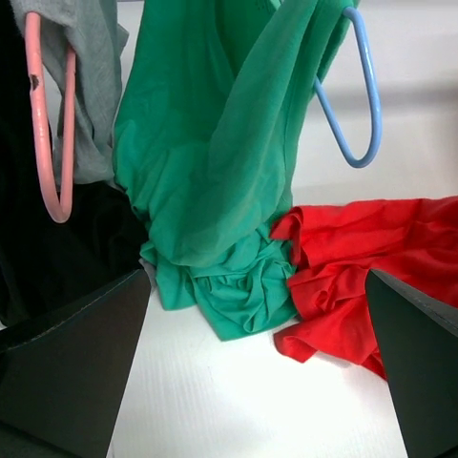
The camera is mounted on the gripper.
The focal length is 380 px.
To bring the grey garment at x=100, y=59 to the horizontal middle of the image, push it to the right.
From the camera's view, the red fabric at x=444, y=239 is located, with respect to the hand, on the right.
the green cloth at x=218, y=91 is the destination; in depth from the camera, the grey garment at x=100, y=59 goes farther
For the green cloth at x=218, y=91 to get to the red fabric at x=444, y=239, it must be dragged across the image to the right.
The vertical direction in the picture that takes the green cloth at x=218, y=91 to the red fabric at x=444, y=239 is down.
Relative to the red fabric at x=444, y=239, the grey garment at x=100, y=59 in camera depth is closer.
